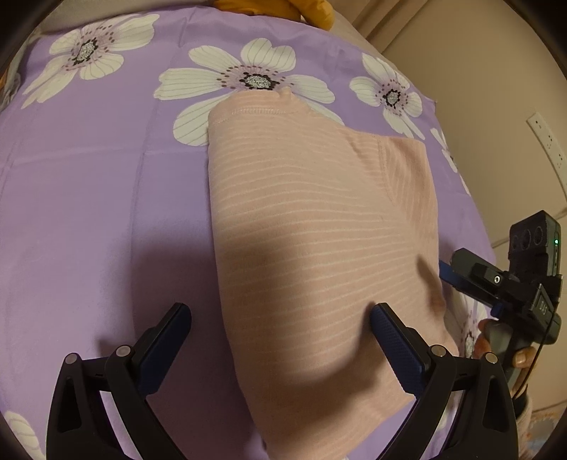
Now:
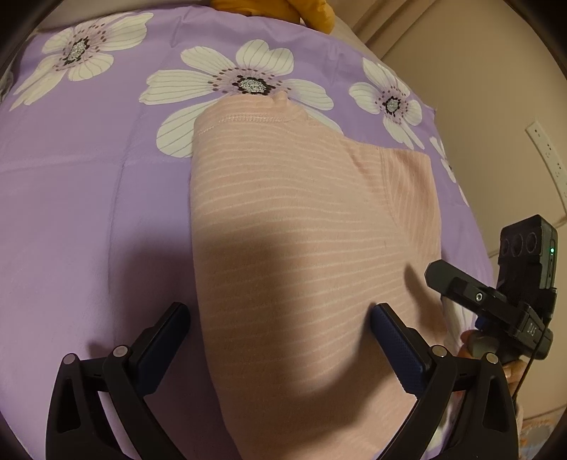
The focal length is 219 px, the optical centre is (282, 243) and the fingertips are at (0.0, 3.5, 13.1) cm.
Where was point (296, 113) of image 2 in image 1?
[299, 105]
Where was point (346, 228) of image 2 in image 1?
[346, 205]
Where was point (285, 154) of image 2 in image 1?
[291, 141]
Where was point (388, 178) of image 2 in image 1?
[385, 163]
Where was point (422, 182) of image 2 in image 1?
[417, 166]
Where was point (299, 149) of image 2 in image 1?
[303, 137]
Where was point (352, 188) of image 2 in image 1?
[351, 170]
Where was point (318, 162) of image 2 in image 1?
[319, 148]
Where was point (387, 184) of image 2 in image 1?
[385, 169]
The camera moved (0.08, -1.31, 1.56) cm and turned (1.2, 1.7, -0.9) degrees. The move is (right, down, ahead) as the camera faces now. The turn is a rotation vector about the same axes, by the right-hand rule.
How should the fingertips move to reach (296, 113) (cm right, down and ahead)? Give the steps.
Same point in image 1: (299, 105)
Lens distortion: too large to triangulate
Estimated depth ≈ 13.0 cm
Right of the camera ≈ 0.9 cm
Down from the camera ≈ -8.9 cm
Offset = (right, down, depth) - fingertips = (0.9, -8.9, 13.0) - (0.0, 3.5, 13.1) = (0.9, -12.4, -0.1) cm
Between the fingers? no
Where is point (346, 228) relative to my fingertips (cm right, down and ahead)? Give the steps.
Same point in image 1: (346, 205)
Lens distortion: too large to triangulate
Estimated depth ≈ 11.2 cm
Right of the camera = (x - centre x) · depth / focal length = (346 - 282) · 11.2 / 219 = 3.3 cm
Down from the camera = (y - centre y) · depth / focal length = (228 - 243) · 11.2 / 219 = -0.8 cm
Offset = (right, down, depth) - fingertips = (3.3, -0.8, 11.2) - (0.0, 3.5, 13.1) = (3.3, -4.3, -1.9) cm
Between the fingers? no
